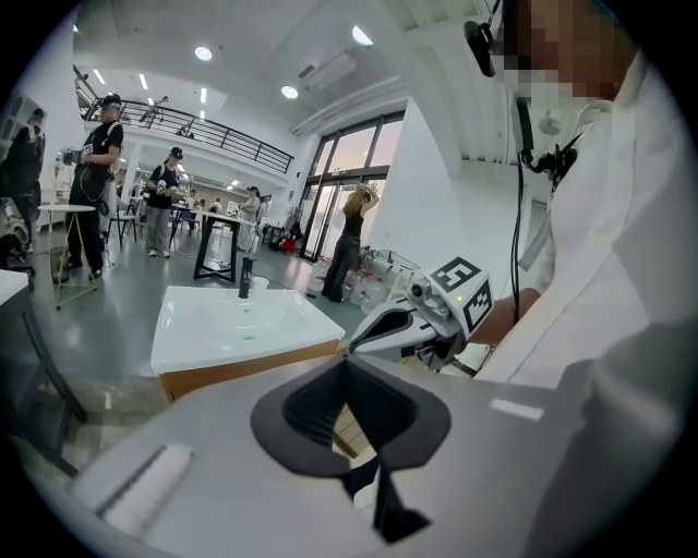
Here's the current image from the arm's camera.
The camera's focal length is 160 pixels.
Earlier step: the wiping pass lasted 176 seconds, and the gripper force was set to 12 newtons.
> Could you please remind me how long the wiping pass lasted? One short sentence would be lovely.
The wiping pass lasted 176 seconds.
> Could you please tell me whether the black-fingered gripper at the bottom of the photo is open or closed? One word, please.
Open
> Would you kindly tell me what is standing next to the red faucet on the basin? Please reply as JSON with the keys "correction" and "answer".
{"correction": "The faucet is black, not red.", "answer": "A small white cup-like object stands next to it."}
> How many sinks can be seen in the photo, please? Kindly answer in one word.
One
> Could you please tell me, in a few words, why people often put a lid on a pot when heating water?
To heat it faster
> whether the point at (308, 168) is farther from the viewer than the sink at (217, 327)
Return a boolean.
true
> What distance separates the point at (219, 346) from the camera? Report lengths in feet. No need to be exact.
1 ft
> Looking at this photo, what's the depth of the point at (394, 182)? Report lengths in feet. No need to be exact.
9 ft
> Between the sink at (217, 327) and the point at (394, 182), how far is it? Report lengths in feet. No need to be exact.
11 ft
